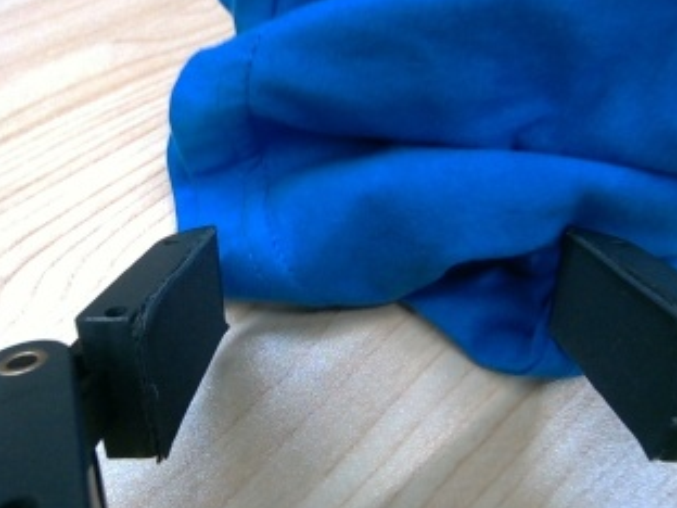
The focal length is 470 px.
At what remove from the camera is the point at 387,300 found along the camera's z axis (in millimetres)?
108

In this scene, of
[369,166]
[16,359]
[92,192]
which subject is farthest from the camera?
[92,192]

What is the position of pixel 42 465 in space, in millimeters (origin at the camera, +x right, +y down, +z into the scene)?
(-29, 21, 46)

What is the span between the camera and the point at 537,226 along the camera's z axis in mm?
81

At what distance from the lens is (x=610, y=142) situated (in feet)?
0.247

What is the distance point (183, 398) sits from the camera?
0.075m

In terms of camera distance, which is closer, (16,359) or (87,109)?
(16,359)

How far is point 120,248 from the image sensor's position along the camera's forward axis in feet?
0.397

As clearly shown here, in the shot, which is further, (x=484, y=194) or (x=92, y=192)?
(x=92, y=192)

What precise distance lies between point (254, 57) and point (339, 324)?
0.195 ft

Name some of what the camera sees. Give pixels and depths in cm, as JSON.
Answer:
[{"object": "cloth", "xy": [497, 157], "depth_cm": 7.9}]

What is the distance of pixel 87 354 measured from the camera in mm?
64

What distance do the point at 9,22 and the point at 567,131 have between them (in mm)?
190

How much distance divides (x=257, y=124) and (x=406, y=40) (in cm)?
3.3

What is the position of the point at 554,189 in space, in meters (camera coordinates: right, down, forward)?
(0.036, -0.011, 0.077)

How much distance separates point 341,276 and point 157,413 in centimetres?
4.1

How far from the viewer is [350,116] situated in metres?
0.084

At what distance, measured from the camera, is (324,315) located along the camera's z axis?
0.364 ft
